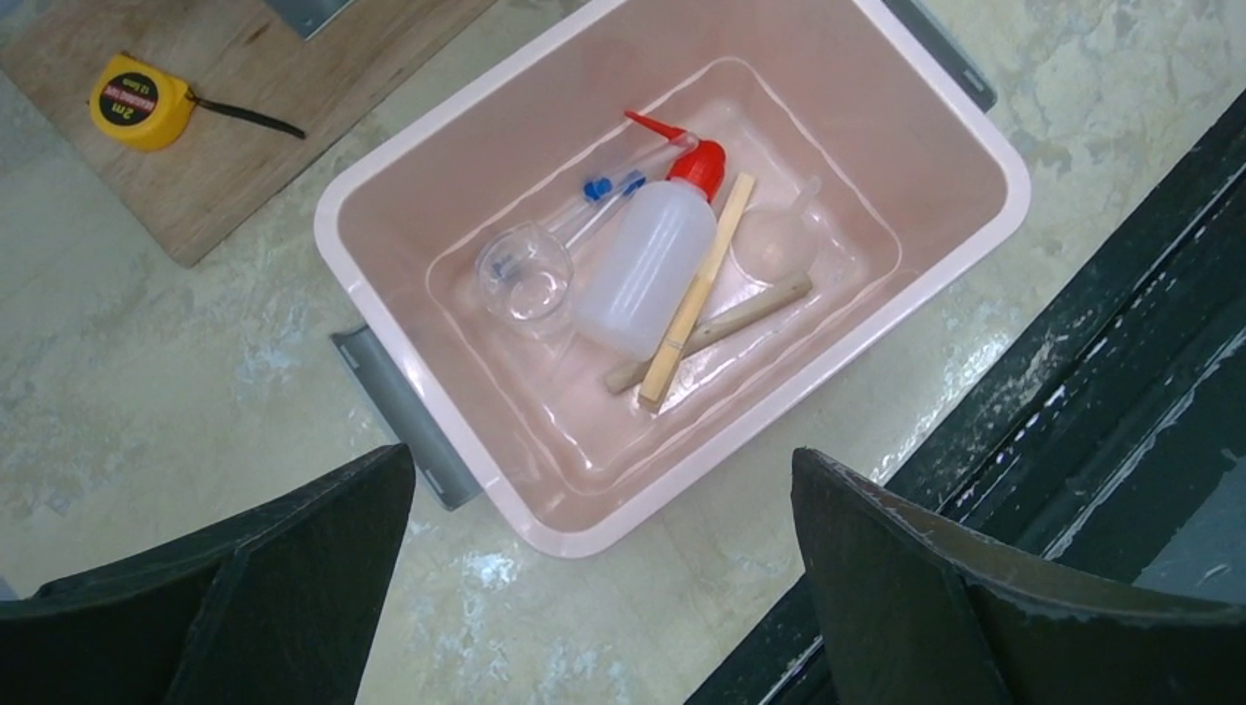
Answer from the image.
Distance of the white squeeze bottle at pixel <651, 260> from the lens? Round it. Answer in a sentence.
Looking through the camera, the white squeeze bottle at pixel <651, 260> is about 39 cm away.
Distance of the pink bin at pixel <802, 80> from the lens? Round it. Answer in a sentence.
Looking through the camera, the pink bin at pixel <802, 80> is about 38 cm away.
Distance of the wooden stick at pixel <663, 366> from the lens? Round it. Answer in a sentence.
Looking through the camera, the wooden stick at pixel <663, 366> is about 39 cm away.
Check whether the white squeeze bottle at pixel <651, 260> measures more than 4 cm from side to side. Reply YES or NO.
YES.
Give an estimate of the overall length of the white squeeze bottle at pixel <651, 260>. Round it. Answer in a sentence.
Judging from the image, the white squeeze bottle at pixel <651, 260> is about 15 cm long.
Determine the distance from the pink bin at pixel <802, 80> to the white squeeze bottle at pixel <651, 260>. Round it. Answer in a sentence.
The direct distance between the pink bin at pixel <802, 80> and the white squeeze bottle at pixel <651, 260> works out to 14 cm.
